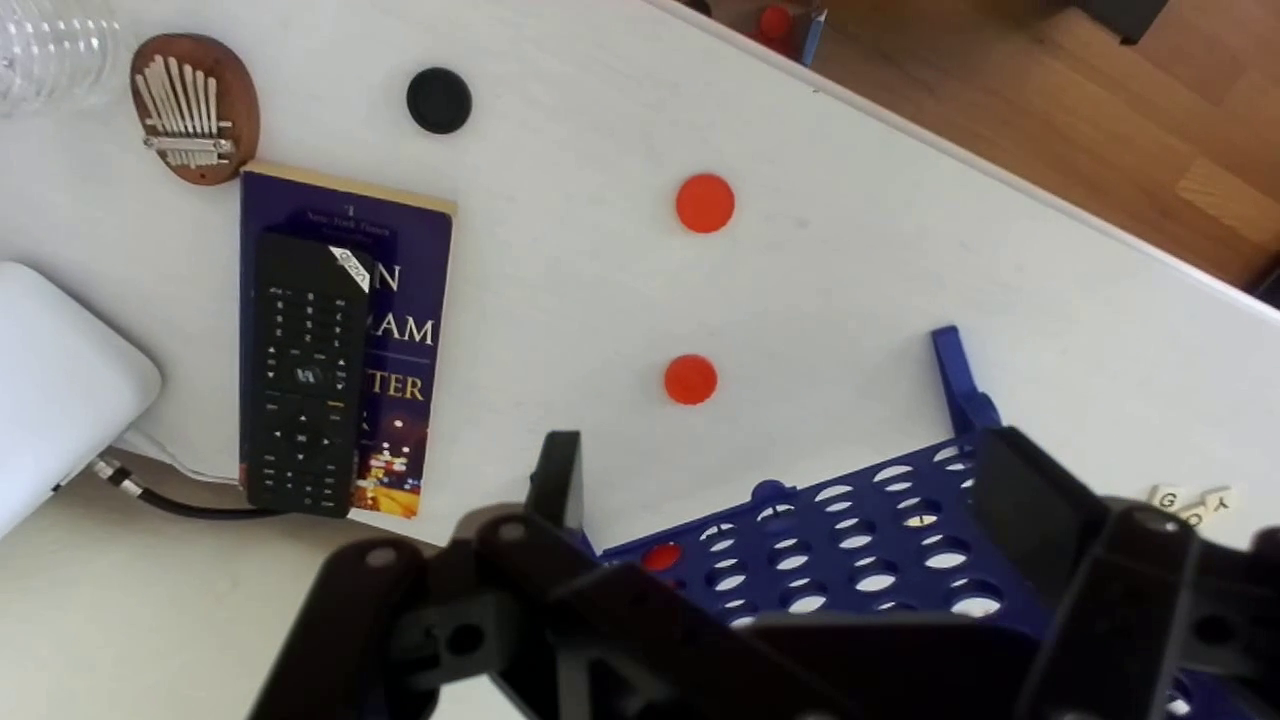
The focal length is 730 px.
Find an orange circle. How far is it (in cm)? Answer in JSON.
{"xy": [704, 201], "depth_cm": 39.7}
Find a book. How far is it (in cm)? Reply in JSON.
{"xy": [393, 223], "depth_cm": 37.6}
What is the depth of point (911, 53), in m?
0.948
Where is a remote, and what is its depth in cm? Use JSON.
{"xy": [313, 276], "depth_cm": 35.7}
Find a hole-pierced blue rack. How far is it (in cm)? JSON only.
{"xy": [860, 543], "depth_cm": 37.8}
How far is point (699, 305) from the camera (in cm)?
41.9
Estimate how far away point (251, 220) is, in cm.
37.3
